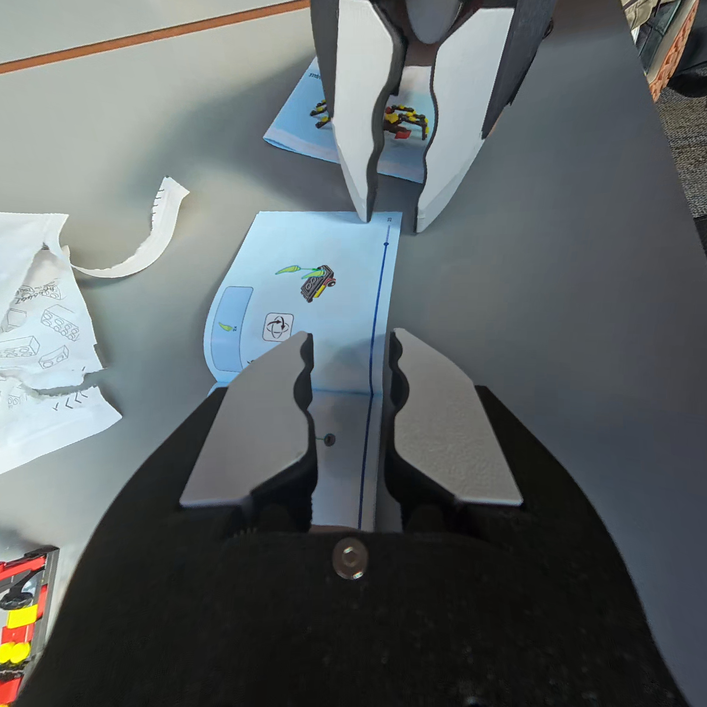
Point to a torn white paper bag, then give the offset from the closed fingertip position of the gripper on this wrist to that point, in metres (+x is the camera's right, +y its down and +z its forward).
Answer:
[38, 344], offset (-0.199, 0.004, 0.045)

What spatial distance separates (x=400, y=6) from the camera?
0.137 metres

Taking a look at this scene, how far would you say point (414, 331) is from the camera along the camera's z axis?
0.174 m

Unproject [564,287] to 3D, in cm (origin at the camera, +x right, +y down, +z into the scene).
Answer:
(11.8, -3.7, 16.6)

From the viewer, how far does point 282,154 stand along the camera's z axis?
22.5 centimetres

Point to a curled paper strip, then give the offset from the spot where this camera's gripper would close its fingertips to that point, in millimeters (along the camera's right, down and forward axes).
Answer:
(134,260), offset (-160, -58, 73)

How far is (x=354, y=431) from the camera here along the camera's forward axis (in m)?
0.154

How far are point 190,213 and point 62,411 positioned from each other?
0.160 metres

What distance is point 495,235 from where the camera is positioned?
18.1 cm

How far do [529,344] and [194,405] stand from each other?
0.653ft

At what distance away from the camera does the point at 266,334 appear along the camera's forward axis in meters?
0.168

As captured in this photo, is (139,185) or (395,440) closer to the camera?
(395,440)

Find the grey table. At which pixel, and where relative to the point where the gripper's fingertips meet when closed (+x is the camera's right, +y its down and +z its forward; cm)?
(535,306), offset (10.3, -1.7, 2.3)

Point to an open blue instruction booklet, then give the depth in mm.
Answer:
[325, 275], 181 mm

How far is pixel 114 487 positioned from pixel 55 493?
4.1cm

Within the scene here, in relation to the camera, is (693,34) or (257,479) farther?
(693,34)

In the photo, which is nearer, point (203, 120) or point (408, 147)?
point (408, 147)

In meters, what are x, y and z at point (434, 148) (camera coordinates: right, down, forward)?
(0.040, -0.102, 0.147)

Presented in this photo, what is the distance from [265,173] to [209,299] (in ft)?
0.345

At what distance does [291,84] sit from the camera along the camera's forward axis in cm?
24.2

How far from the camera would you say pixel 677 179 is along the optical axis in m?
0.172
